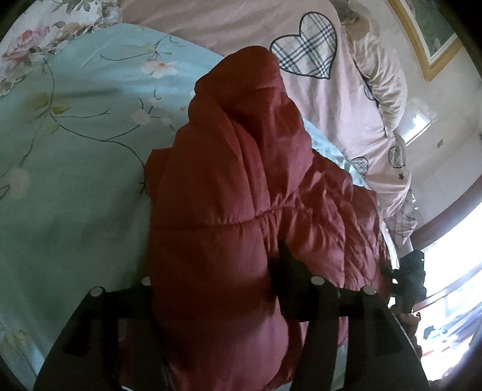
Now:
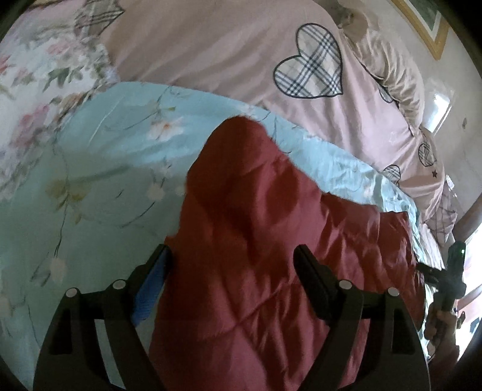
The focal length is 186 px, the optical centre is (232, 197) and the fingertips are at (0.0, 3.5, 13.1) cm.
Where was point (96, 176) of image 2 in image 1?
[82, 94]
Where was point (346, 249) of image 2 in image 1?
[327, 195]
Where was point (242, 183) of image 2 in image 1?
[257, 94]
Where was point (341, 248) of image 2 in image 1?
[323, 191]
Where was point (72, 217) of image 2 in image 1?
[48, 128]
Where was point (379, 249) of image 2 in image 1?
[353, 208]
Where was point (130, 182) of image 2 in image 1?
[116, 104]
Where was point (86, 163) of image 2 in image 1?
[74, 82]
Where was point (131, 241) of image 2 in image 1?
[109, 156]
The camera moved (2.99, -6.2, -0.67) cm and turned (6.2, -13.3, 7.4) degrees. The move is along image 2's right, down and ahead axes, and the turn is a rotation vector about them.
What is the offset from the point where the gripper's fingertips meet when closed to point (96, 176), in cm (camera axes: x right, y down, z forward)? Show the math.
Match in image 1: (82, 94)
Lens distortion: too large to triangulate
Depth by eye ≈ 21.8 cm
Right of the camera ≈ -19.8 cm
Down from the camera ≈ -3.0 cm
Offset = (right, down, depth) - fingertips = (-19.8, -3.0, 21.8) - (0.0, 3.5, 13.1) = (-19.8, -6.5, 8.7) cm
Between the fingers? no
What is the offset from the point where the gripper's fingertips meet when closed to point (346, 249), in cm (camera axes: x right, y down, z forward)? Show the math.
Match in image 1: (327, 195)
Lens distortion: too large to triangulate
Depth by eye ≈ 18.2 cm
Right of the camera ≈ 13.4 cm
Down from the camera ≈ 6.1 cm
Offset = (right, down, depth) - fingertips = (13.4, 6.1, 18.2) - (0.0, 3.5, 13.1) = (13.4, 2.6, 5.1) cm
Between the fingers? no
